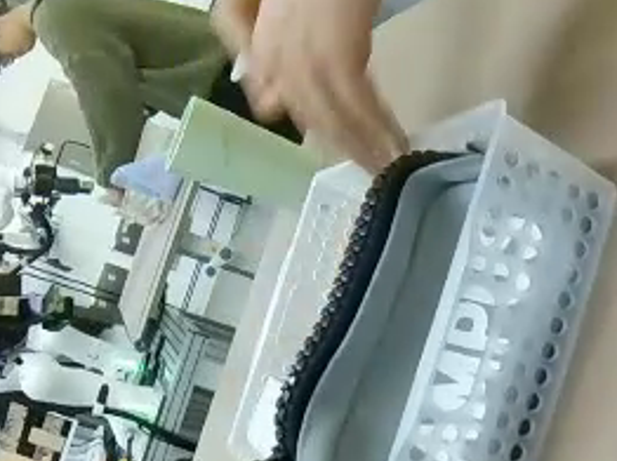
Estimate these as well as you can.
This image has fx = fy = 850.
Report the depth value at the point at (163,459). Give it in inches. 83.6 inches.
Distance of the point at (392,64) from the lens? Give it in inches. 32.6 inches.
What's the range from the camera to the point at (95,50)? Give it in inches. 78.9 inches.
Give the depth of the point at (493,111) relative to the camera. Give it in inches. 14.4 inches.
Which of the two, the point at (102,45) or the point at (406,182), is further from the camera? The point at (102,45).
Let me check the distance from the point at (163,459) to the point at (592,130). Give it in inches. 74.4 inches.
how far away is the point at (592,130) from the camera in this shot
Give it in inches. 16.6 inches.
